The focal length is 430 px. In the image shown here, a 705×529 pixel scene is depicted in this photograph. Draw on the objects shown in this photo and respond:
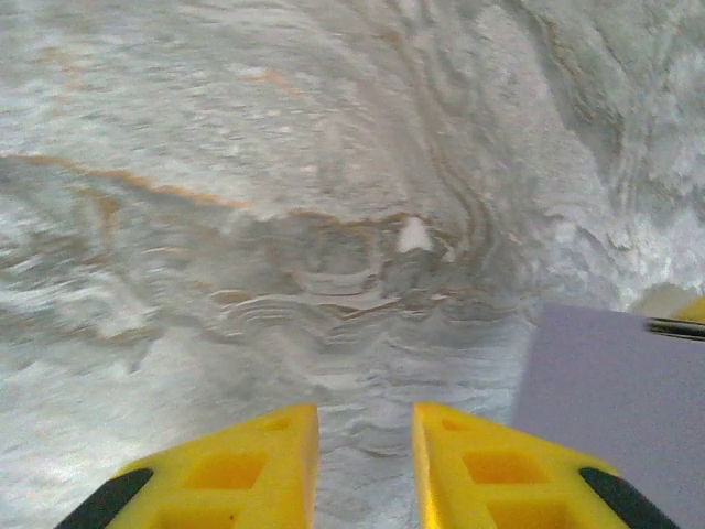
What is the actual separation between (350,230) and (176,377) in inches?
3.65

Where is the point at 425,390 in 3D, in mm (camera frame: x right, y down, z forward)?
(37, 68, 235)

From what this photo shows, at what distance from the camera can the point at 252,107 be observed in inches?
6.40

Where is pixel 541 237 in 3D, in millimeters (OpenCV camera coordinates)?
(117, -18, 274)

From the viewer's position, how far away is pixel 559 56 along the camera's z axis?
26.0 cm

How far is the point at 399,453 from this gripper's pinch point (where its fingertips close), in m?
0.15

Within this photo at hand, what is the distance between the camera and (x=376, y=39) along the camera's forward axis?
188 mm

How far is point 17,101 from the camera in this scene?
0.409ft

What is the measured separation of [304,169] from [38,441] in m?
0.13

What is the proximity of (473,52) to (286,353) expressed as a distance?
0.576ft

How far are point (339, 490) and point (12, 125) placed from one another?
197 millimetres

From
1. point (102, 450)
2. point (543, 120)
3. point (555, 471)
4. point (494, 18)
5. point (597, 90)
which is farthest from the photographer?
point (597, 90)

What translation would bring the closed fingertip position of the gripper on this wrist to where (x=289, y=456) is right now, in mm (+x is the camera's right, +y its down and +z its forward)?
(-12, -5, -26)

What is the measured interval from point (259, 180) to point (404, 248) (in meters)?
0.08

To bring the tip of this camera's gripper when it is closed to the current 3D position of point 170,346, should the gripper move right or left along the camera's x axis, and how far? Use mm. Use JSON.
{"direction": "left", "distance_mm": 70}

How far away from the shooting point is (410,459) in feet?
0.77

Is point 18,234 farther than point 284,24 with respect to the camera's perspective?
No

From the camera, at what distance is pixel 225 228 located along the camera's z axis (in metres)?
0.16

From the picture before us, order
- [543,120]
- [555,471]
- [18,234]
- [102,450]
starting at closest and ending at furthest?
1. [555,471]
2. [18,234]
3. [102,450]
4. [543,120]

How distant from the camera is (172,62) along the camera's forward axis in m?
0.14

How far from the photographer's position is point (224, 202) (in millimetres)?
162

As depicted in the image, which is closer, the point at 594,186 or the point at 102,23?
the point at 102,23

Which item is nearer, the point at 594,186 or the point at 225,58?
the point at 225,58

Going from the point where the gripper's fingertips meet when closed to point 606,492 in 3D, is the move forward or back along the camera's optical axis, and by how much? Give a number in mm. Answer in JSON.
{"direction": "back", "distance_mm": 36}

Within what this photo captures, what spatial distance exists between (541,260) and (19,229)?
0.27 meters

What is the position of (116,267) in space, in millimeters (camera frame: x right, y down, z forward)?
(-81, 1, 144)

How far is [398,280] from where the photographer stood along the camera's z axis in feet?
0.70
